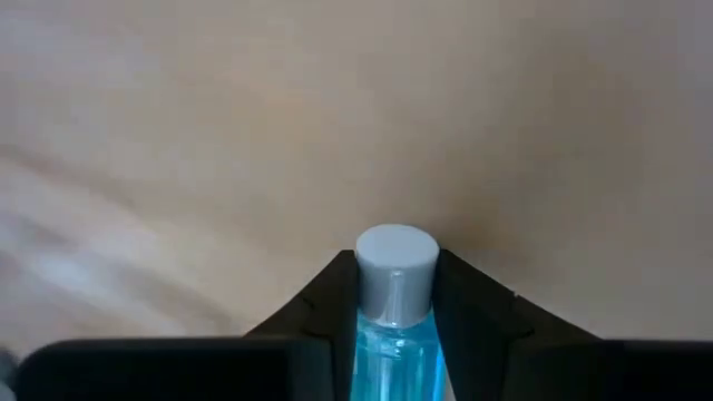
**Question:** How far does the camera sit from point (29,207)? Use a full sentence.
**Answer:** Point (29,207) lies at roughly 224 mm from the camera.

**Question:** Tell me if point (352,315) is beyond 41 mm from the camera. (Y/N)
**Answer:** Y

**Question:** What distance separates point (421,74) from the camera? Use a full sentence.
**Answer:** Measured from the camera, point (421,74) is 103 mm away.

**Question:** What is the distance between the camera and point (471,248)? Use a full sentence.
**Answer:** The z-distance from the camera to point (471,248) is 111 mm.

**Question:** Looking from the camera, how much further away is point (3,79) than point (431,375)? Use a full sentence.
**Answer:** The difference in camera distance, point (3,79) minus point (431,375), is 87 mm.

